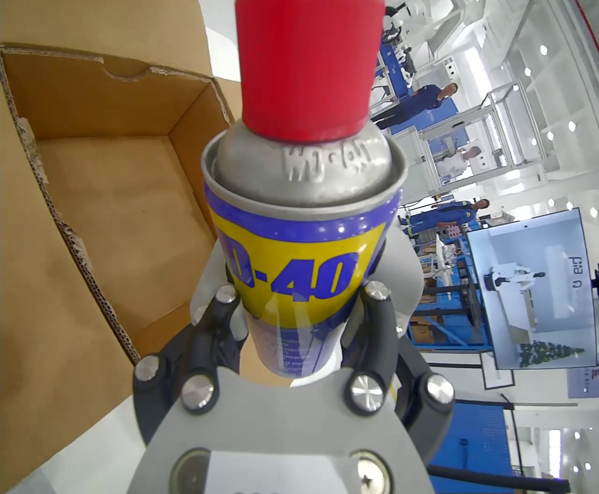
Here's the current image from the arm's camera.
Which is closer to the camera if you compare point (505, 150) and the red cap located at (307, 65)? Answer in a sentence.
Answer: Measured from the camera, the closer of point (505, 150) and the red cap located at (307, 65) is the red cap located at (307, 65).
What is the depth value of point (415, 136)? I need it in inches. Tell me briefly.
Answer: Looking through the camera, point (415, 136) is about 117.5in away.
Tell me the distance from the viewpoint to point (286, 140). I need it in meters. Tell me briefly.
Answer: The camera is separated from point (286, 140) by 0.058m.
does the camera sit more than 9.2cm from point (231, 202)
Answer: no
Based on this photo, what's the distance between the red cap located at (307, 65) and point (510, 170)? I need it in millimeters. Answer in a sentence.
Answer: The distance of the red cap located at (307, 65) from point (510, 170) is about 4065mm.
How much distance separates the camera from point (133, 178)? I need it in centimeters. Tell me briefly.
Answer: Point (133, 178) has a depth from the camera of 34.6cm.
